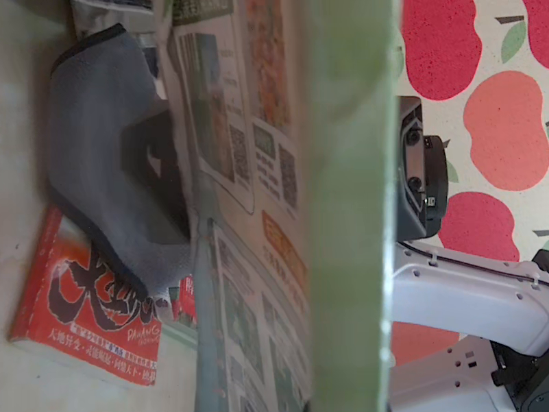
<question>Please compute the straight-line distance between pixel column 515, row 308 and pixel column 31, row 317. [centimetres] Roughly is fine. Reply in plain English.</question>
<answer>The distance separating pixel column 515, row 308 and pixel column 31, row 317 is roughly 38 centimetres.</answer>
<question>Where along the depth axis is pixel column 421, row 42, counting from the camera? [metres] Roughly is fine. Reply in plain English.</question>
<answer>The z-distance from the camera to pixel column 421, row 42 is 0.71 metres.</answer>
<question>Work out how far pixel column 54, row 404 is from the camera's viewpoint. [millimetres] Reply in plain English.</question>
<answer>Pixel column 54, row 404 is at a depth of 370 millimetres.</answer>
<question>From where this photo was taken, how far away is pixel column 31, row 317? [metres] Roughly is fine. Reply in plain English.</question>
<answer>The distance from the camera to pixel column 31, row 317 is 0.34 metres.</answer>
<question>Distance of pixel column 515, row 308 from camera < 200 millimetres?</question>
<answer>No</answer>
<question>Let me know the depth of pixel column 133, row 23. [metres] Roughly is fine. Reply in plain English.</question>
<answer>In camera coordinates, pixel column 133, row 23 has a depth of 0.47 metres.</answer>
